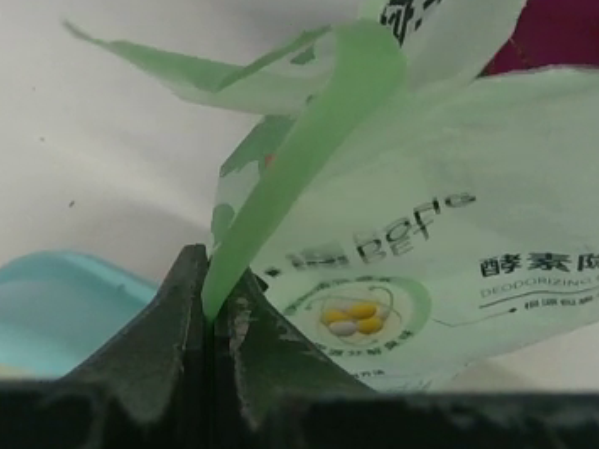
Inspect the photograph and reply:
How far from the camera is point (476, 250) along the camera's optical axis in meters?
0.170

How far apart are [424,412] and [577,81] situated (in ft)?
0.413

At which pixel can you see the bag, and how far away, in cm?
(481, 225), 16.4 cm

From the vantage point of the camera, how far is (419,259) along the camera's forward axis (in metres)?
0.166

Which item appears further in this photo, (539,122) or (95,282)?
(95,282)

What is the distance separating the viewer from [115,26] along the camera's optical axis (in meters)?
0.455

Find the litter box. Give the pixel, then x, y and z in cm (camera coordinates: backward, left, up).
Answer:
(9,306), at (-30.2, 13.8, -3.9)

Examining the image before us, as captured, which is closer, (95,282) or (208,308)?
(208,308)

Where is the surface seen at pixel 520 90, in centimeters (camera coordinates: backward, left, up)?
(-14.1, -4.5, 2.8)

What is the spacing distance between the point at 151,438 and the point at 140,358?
4.4 cm

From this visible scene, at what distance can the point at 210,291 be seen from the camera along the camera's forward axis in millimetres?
110

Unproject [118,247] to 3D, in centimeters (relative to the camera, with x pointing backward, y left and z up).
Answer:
(-44.8, 12.5, -1.6)

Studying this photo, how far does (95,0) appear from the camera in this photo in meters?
0.461

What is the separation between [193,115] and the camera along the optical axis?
17.16 inches

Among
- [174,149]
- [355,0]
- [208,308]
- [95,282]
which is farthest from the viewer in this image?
[174,149]

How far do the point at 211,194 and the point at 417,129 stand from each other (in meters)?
0.303

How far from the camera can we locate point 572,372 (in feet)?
1.210

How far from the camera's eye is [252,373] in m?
0.080

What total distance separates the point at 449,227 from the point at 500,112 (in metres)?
0.031
